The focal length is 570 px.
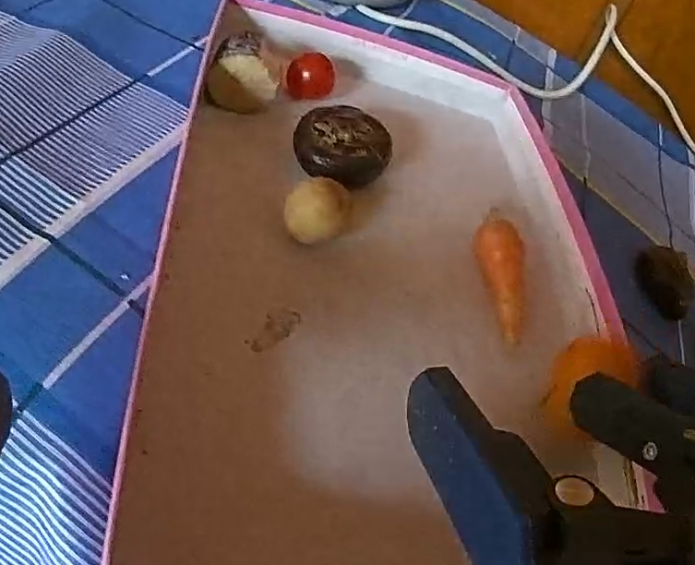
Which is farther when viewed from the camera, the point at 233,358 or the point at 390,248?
the point at 390,248

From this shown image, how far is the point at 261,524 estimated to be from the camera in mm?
149

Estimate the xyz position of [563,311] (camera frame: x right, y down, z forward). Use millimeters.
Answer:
(102, 16, 254)

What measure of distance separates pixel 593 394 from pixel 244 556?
0.362ft

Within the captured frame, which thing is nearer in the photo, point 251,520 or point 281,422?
point 251,520

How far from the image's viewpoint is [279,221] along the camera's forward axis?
0.720 ft

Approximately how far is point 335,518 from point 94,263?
0.113 m

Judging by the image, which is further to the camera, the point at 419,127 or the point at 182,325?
the point at 419,127

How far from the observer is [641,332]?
0.291 meters

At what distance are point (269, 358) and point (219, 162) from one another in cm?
9.1

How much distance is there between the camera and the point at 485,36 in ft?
1.449

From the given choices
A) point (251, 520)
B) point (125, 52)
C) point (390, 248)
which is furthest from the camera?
point (125, 52)

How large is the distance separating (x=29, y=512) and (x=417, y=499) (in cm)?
11.6

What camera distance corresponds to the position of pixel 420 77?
31.6 centimetres

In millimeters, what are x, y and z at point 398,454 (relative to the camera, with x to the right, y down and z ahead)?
(18, 56, 180)

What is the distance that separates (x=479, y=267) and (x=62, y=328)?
0.173 metres

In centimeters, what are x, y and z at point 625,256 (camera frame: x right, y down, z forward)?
(17.8, -1.1, 32.9)

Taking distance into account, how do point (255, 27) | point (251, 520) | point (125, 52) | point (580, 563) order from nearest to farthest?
point (580, 563) → point (251, 520) → point (125, 52) → point (255, 27)

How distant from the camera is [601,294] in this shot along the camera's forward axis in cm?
23.5

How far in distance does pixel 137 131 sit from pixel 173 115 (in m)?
0.021

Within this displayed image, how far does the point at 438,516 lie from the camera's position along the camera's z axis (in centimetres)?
17.3

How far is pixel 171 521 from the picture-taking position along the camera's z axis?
13.9cm

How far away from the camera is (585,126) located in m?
0.419
